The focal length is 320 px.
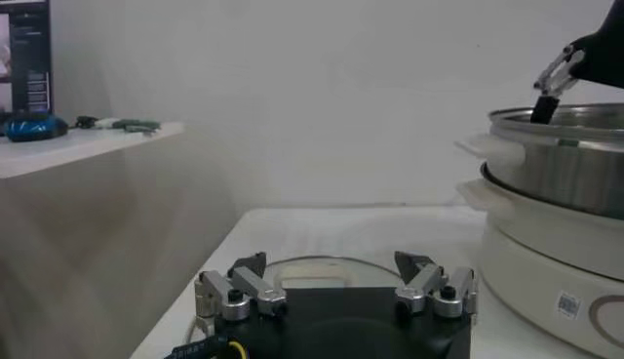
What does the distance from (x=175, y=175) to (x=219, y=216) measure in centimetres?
13.8

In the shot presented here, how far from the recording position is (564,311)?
0.981ft

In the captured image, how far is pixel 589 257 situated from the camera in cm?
27.8

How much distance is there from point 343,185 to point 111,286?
676 millimetres

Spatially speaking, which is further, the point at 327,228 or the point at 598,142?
the point at 327,228

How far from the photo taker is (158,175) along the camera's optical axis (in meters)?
0.74

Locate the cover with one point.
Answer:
(312, 264)

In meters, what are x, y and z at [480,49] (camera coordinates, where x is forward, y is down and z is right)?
(0.606, -0.254, 0.315)

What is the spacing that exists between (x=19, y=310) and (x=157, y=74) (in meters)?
0.80

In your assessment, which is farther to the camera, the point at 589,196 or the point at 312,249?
the point at 312,249

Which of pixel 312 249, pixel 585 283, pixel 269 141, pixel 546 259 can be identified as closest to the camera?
pixel 585 283

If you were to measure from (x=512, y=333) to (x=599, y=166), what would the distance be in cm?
19.2

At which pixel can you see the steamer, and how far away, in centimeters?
(565, 170), 28.0 centimeters

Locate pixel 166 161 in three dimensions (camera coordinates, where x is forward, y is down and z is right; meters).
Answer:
(0.734, -0.048, -0.342)

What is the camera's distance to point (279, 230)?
61.2 centimetres

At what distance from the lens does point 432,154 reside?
67.2 cm

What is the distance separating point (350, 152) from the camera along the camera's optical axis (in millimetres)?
687

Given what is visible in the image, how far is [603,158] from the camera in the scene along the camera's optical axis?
0.837 ft

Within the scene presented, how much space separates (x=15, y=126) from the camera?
0.42 m
